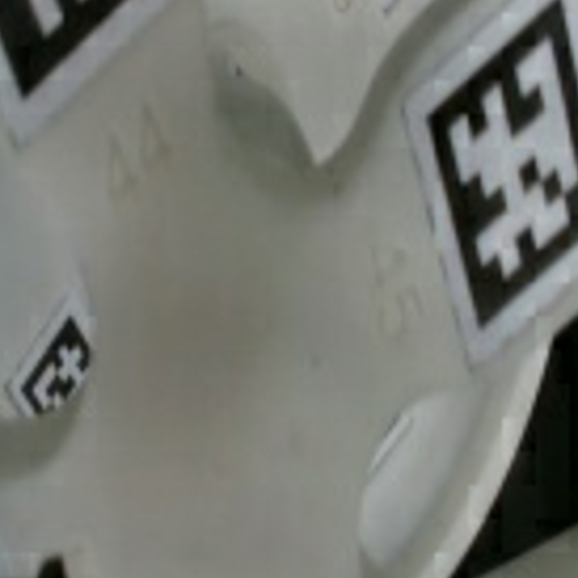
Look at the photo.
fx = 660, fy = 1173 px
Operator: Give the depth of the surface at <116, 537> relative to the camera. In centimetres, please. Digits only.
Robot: 9.5
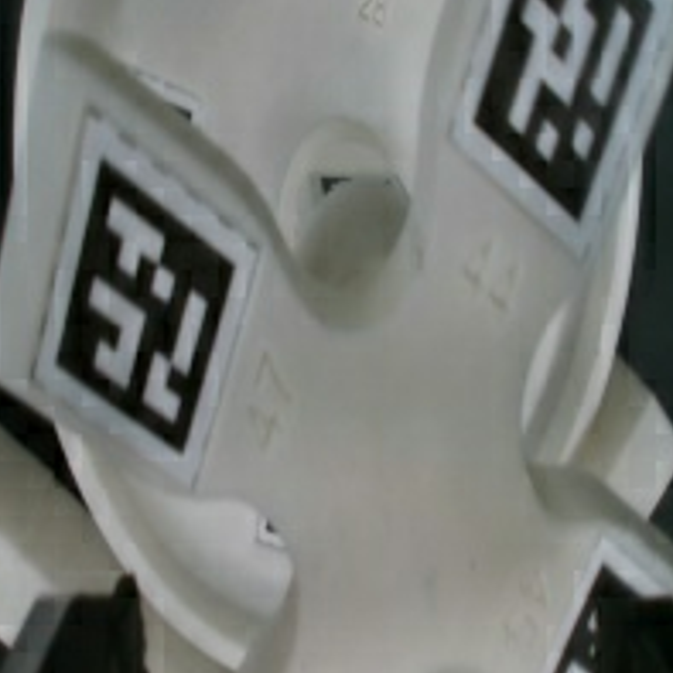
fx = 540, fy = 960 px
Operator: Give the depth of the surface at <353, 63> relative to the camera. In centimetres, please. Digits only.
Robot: 17.6
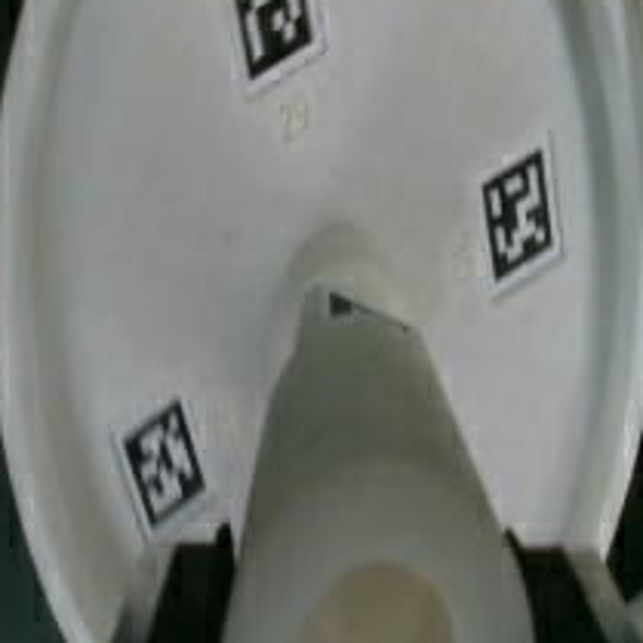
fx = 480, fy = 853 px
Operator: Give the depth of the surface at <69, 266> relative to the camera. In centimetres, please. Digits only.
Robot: 15.1
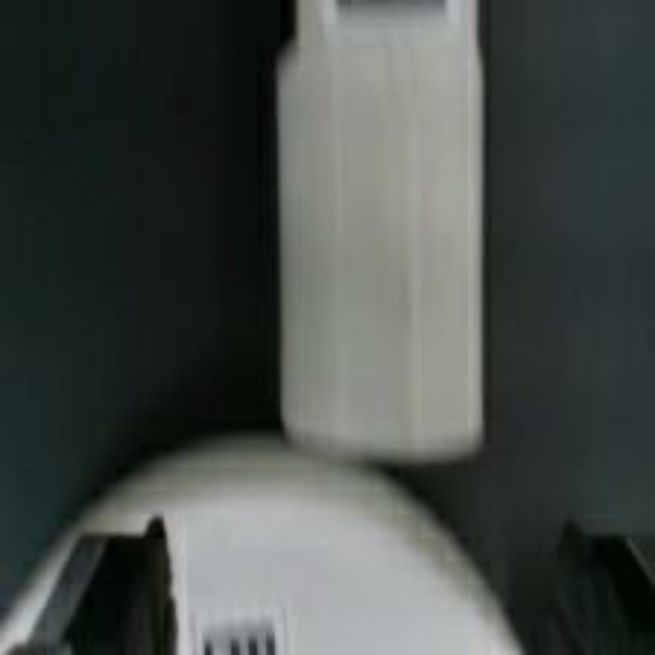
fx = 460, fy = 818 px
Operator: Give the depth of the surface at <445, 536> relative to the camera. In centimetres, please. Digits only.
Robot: 13.2
